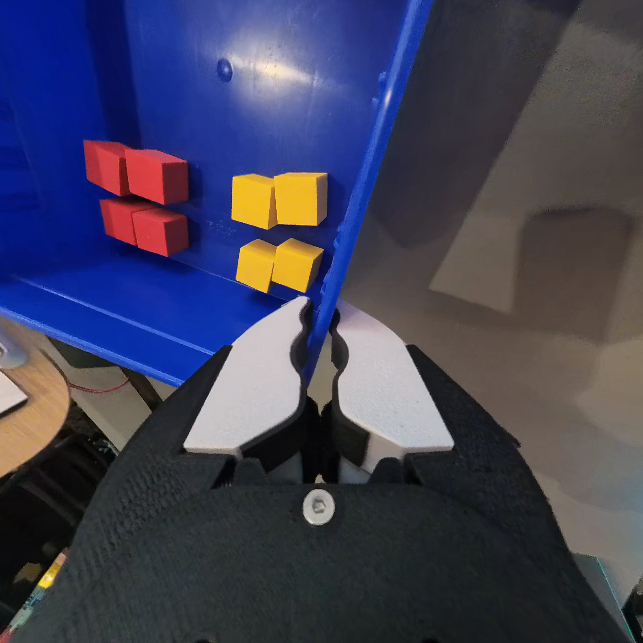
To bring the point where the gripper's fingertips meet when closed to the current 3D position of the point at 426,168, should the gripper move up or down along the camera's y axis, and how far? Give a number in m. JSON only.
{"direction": "up", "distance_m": 0.077}

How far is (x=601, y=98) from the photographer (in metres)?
0.122

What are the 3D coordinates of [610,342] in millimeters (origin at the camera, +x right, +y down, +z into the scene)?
(184, 13, 172)

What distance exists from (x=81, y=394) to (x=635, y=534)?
67.4 cm

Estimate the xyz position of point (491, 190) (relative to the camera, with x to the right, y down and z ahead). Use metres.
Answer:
(0.094, -0.072, 0.149)

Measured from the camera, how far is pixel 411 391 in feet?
0.253

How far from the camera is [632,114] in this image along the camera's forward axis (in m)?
0.122

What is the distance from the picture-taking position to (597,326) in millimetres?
169

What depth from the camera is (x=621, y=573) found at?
312 millimetres

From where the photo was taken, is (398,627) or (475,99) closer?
(398,627)

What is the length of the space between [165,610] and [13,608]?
2111 mm

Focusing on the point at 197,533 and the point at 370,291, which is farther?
the point at 370,291

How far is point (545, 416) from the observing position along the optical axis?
0.212 meters

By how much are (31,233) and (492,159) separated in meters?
0.275

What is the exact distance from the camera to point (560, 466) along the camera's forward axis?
0.232m

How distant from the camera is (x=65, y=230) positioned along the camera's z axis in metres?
0.184

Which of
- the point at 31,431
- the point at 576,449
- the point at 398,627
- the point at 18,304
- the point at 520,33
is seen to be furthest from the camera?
the point at 576,449

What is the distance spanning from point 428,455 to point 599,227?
0.170m

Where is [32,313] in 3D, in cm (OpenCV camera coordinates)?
(-15.9, -0.4, 14.8)

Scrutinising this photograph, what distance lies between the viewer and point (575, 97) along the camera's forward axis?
4.89 inches

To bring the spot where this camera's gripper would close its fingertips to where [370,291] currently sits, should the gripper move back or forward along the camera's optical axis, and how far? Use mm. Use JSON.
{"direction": "forward", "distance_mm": 55}

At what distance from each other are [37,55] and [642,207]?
1.054ft

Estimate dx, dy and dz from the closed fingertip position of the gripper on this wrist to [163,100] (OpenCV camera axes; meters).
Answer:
(-0.097, -0.128, 0.024)

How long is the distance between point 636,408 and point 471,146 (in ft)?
0.702

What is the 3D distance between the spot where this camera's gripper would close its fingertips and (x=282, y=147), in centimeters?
10.0

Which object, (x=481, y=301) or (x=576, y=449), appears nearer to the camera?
(x=481, y=301)

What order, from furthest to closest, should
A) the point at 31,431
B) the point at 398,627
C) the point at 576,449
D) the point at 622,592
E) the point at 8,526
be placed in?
the point at 8,526
the point at 622,592
the point at 576,449
the point at 31,431
the point at 398,627
